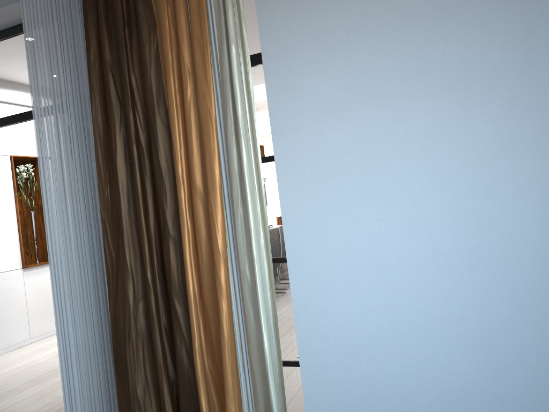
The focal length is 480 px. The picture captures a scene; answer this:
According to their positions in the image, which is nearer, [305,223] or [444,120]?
[444,120]

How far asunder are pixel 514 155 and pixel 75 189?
2.10 m

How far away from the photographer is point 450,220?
6.20 feet

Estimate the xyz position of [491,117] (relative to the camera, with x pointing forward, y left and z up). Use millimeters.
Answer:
(1824, -834, 291)

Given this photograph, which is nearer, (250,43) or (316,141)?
(316,141)

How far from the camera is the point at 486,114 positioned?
183 centimetres

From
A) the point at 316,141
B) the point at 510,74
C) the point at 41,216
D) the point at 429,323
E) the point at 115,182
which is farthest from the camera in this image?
the point at 41,216

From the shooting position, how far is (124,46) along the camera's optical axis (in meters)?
2.28

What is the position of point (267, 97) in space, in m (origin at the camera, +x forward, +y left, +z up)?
(2.16, 0.03, 0.44)

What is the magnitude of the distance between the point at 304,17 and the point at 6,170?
17.2 feet

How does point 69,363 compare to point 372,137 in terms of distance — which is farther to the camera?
point 69,363

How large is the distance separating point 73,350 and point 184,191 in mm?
1153

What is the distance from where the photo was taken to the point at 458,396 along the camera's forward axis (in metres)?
1.90

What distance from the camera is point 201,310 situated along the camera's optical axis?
2223mm

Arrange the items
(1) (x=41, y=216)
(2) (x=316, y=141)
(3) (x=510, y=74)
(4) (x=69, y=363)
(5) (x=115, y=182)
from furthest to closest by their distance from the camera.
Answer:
1. (1) (x=41, y=216)
2. (4) (x=69, y=363)
3. (5) (x=115, y=182)
4. (2) (x=316, y=141)
5. (3) (x=510, y=74)

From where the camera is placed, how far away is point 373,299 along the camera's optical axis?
2.01 metres

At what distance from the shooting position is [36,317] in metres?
6.11

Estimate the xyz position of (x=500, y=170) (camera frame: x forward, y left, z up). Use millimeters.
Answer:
(1819, -865, 89)

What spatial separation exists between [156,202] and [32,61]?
113 cm

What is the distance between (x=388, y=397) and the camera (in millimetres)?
2000

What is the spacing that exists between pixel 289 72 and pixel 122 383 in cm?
163

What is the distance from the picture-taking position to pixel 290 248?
214 centimetres

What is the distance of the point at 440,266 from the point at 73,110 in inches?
78.2
